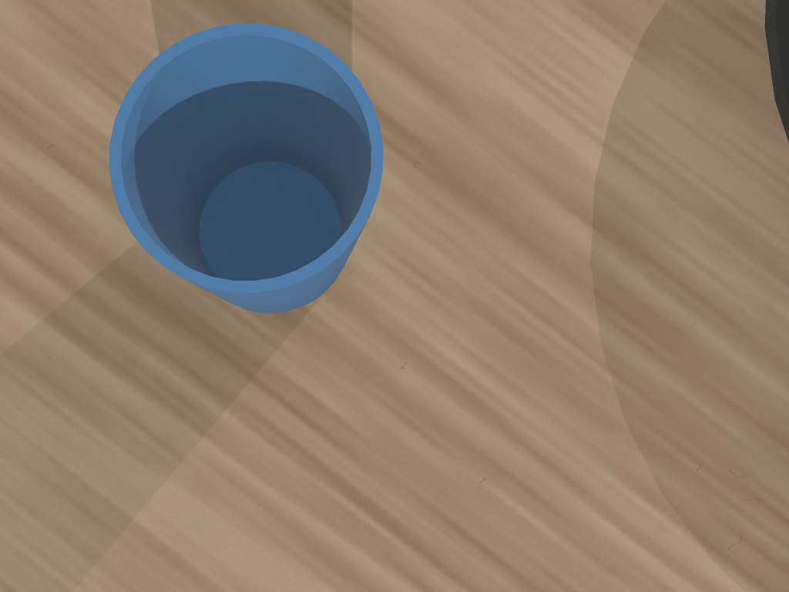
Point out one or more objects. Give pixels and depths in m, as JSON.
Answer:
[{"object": "cup", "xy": [248, 163], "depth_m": 0.702}]

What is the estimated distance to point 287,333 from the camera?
70.0cm

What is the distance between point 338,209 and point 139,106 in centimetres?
11.4

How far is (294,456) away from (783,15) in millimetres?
189

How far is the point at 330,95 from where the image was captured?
2.021ft

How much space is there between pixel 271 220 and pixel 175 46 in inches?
4.54

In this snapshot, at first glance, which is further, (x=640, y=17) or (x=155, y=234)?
(x=640, y=17)

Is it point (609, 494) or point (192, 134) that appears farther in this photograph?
point (609, 494)

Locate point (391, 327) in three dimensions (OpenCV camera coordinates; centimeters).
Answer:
(-0.1, 0.9, 70.1)

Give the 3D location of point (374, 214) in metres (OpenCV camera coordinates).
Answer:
(-0.006, -0.024, 0.705)

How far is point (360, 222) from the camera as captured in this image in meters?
0.588

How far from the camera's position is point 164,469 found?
0.695 m

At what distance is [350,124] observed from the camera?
61.7cm

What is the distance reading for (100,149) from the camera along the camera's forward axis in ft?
2.323

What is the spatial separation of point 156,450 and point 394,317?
0.080 meters

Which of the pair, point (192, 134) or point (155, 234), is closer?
point (155, 234)

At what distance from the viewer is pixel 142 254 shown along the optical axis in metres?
0.704

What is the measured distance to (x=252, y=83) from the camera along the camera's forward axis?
63.2 cm
